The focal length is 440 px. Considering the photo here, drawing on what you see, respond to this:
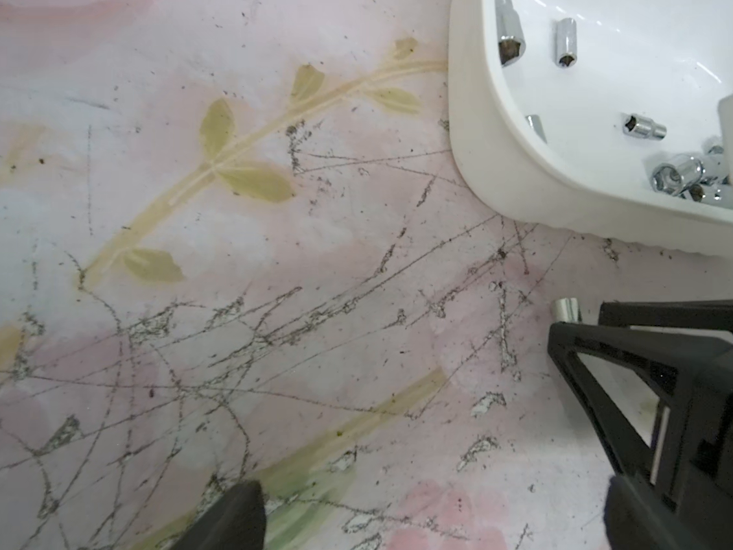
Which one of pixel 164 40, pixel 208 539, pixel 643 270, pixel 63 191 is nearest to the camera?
pixel 208 539

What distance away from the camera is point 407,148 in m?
0.210

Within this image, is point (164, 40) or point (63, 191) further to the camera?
point (164, 40)

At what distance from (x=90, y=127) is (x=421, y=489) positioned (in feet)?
0.596

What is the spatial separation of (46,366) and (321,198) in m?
0.107

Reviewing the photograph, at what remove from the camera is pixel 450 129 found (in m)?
0.218

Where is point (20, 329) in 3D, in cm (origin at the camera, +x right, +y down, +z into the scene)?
(-11.0, 1.6, 16.2)

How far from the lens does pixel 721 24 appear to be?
244mm

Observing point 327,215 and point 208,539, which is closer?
point 208,539

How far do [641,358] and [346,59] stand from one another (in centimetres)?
18.0

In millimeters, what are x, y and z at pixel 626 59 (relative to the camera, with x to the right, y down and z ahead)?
(168, -131, 255)

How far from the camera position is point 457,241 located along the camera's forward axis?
0.204 m

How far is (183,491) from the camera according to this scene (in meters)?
0.160

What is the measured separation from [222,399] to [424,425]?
0.077 m

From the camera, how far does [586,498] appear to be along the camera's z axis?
18.8cm

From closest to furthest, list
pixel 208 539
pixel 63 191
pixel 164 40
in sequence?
pixel 208 539 → pixel 63 191 → pixel 164 40

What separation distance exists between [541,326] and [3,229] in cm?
21.2

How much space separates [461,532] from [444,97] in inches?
7.46

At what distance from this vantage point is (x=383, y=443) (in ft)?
0.578

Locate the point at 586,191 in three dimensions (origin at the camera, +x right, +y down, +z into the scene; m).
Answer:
(0.081, -0.029, 0.148)

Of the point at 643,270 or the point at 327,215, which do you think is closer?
the point at 327,215

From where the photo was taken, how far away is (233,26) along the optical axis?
8.06 inches

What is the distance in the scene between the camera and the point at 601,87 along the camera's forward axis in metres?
0.245
